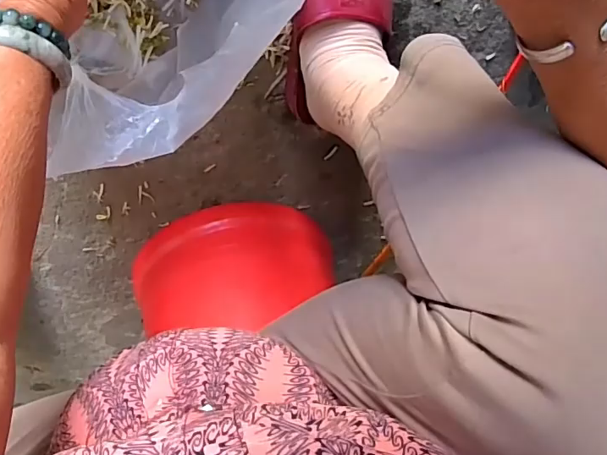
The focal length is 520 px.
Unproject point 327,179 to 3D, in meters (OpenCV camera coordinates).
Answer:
(0.028, -0.054, 0.598)

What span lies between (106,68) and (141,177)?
14.3cm

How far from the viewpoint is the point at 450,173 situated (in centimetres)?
25.5

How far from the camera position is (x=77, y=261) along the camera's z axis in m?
0.60

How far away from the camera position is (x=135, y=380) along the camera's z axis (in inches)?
12.27

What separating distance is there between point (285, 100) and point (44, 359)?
0.59m

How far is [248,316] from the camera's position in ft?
1.75

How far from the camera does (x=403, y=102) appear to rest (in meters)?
0.34

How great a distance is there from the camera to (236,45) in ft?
0.90

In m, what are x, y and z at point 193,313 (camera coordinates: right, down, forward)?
(-0.111, 0.089, 0.529)

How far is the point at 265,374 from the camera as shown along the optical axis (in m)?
0.32

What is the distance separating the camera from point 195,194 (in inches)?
22.45

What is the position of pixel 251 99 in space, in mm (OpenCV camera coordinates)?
(-50, -125, 503)

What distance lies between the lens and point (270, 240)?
0.57 m
